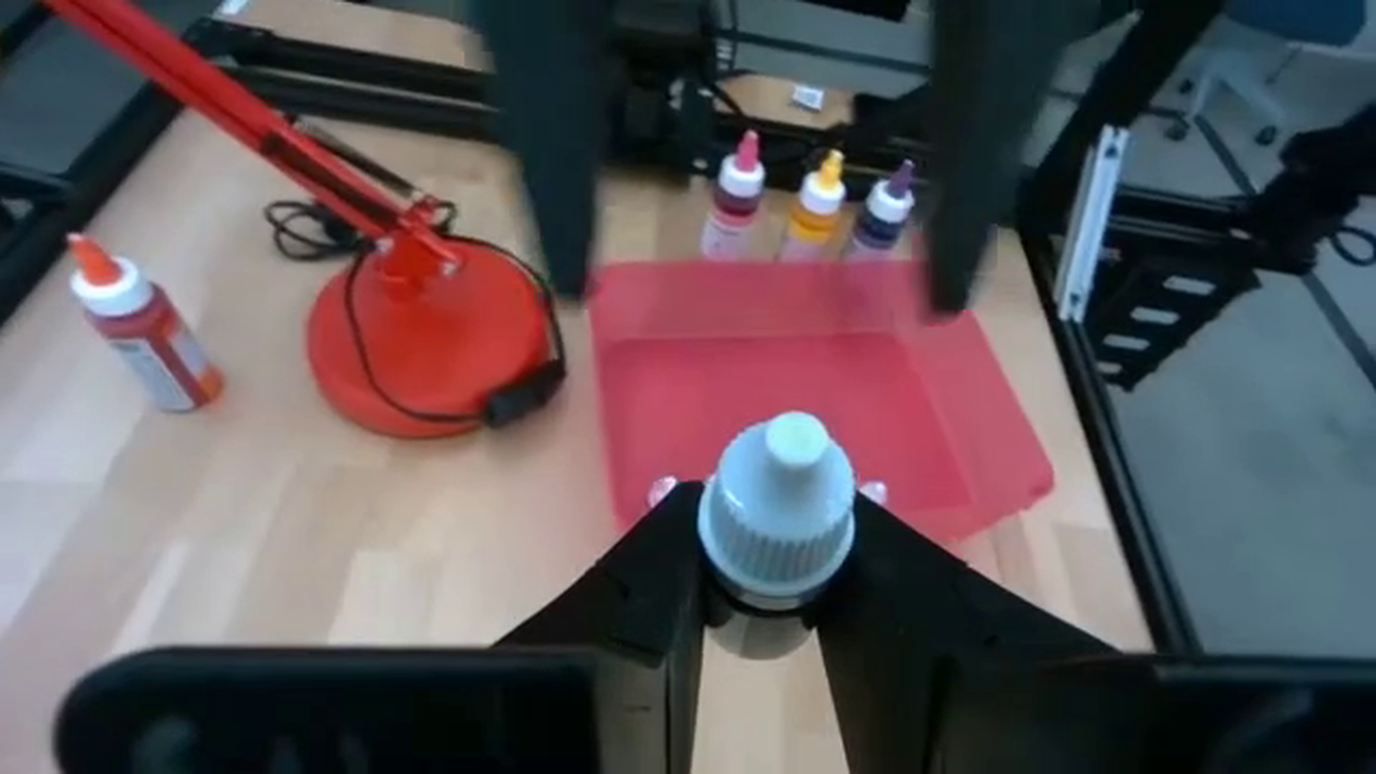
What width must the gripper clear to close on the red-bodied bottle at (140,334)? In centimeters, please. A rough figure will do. 4 centimeters.
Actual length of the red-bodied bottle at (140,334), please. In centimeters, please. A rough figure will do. 11 centimeters.
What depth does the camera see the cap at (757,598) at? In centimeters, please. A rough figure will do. 8 centimeters.
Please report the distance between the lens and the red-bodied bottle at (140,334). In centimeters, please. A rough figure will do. 35 centimeters.
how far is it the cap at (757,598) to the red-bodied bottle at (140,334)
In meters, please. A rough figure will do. 0.40 meters.
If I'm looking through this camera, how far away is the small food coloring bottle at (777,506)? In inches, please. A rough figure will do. 3 inches.
